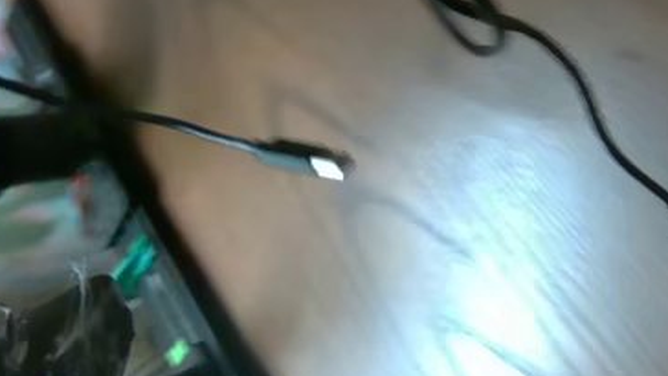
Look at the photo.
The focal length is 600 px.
Looking at the image, is the small plug at (303, 158) situated on the gripper's left or right? -> For alignment with the small plug at (303, 158), the direction of travel is left.
Need depth of the small plug at (303, 158) from the camera. I need it in centimeters. -> The depth of the small plug at (303, 158) is 40.6 centimeters.
